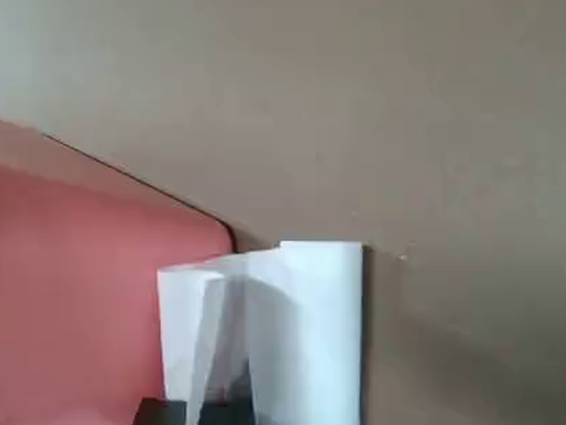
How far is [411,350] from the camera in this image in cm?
13.6

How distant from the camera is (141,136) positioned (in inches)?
9.57

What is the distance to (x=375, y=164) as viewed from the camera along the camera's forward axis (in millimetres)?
153

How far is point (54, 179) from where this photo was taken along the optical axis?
0.144 metres

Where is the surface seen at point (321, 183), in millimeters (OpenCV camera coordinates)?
(11, -8, 165)

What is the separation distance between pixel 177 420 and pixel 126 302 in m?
0.041

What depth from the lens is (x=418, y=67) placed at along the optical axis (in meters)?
0.149

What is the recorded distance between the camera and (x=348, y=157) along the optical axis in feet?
0.525

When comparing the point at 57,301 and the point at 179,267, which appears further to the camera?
the point at 179,267

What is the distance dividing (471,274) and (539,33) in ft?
0.183

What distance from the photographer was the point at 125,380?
6.44 inches

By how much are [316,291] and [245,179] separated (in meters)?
0.055

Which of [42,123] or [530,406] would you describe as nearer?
[530,406]

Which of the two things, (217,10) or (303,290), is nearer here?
(303,290)

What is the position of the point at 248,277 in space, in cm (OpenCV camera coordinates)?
(-1.1, 2.0, 16.7)

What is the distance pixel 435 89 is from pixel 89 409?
0.135 m

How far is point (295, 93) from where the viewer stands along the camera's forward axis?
0.179 m

